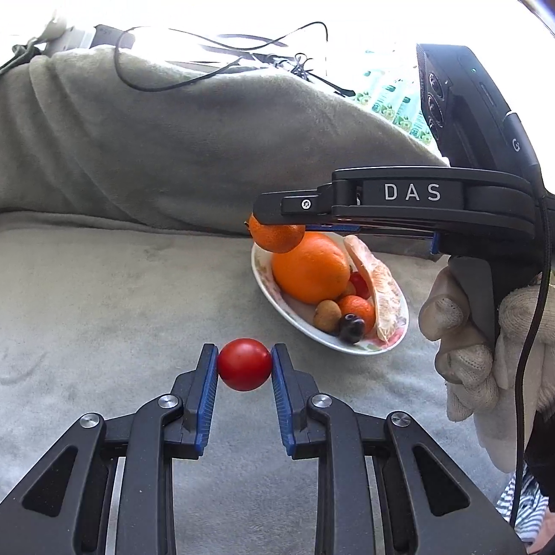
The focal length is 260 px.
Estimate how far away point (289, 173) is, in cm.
25.6
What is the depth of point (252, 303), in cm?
23.8
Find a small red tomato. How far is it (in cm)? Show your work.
Pixel: (245, 363)
Edges: (244, 338), (244, 391)
Span in the image = 391 − 338 = 53 px
Real span ≈ 2.4 cm
Depth = focal length × real span ÷ span in the image = 260 × 2.4 ÷ 53 = 11.8 cm
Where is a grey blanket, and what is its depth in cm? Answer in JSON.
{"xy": [79, 299], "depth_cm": 18.9}
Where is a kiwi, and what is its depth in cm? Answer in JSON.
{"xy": [327, 316], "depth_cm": 20.9}
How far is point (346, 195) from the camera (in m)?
0.09
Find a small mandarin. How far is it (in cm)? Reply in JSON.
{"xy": [358, 309], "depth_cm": 21.3}
